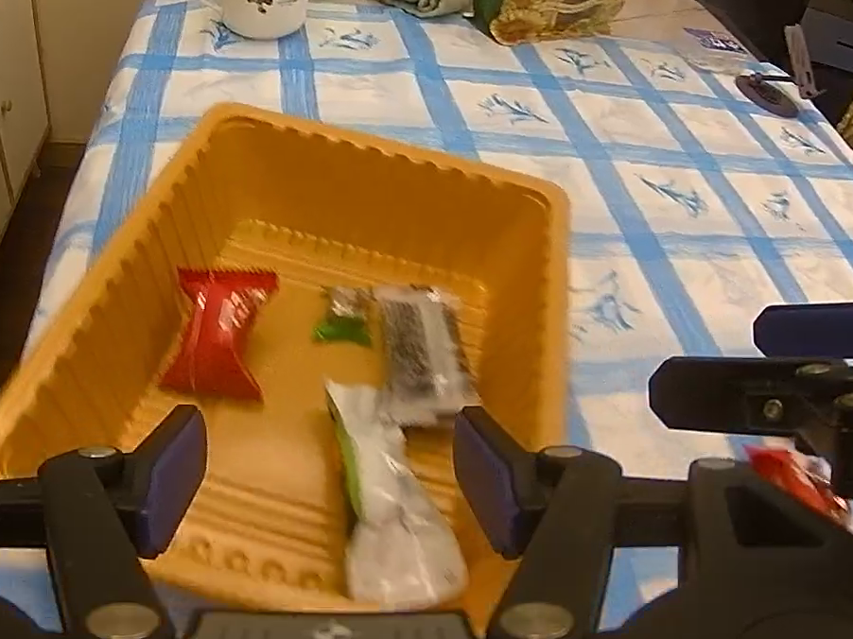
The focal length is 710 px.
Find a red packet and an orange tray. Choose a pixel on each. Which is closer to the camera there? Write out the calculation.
Red packet: at (217, 332), depth ≈ 32.6 cm
Orange tray: at (378, 143), depth ≈ 39.8 cm
Depths: 32.6 < 39.8
Answer: red packet
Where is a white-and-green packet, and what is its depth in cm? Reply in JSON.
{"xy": [392, 502], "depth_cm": 27.4}
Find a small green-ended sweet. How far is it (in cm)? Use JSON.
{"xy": [340, 318], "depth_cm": 36.6}
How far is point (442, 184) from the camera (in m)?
0.394
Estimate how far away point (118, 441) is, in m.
0.307
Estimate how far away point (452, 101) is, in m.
0.566
